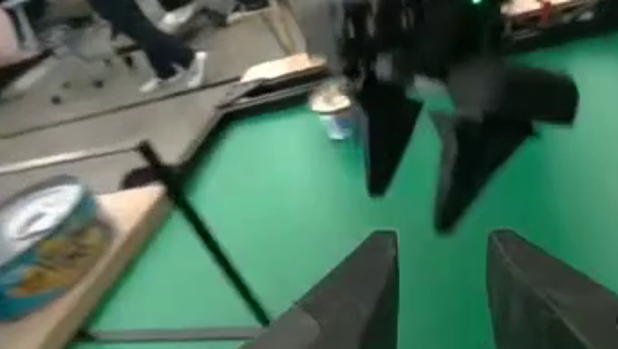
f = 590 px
1. How far into the scene is the spot at (351,239), counting from the camera?
(1) 1956mm (2) 499mm (3) 988mm
(2)
2. So how far away from us is the spot at (347,22) in this picture?
(1) 1919mm (2) 550mm (3) 1027mm (4) 294mm
(4)
3. Give the 3D distance separating the spot at (205,320) and the spot at (347,22).
(1) 304mm (2) 453mm
(1)
4. Report the depth value at the spot at (501,313).
(1) 91mm (2) 130mm (3) 64mm
(1)
5. For this image, is the spot at (40,261) less than 200mm away from the camera?
(1) No (2) Yes
(1)
6. Guess how far the spot at (221,66) is from the lens.
(1) 2041mm (2) 3787mm
(2)
7. Distance of the spot at (501,313) relative to the spot at (351,239)?
(1) 254mm (2) 660mm (3) 410mm
(3)
